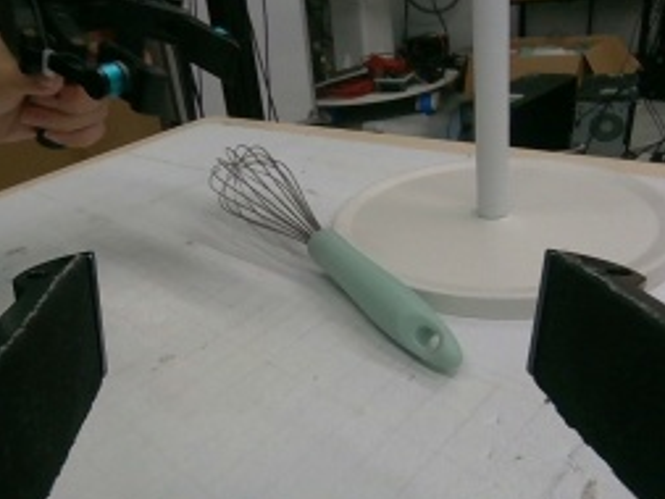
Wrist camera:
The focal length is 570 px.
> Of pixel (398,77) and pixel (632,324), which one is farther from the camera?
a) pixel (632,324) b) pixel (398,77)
b)
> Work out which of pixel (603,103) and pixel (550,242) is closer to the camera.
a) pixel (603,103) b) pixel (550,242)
b)
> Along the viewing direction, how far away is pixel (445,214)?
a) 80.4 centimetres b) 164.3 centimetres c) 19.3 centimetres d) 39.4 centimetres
d)
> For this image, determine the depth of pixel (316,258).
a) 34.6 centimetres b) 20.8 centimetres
a)
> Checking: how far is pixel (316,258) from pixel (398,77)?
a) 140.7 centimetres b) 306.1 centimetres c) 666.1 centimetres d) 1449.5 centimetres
b)
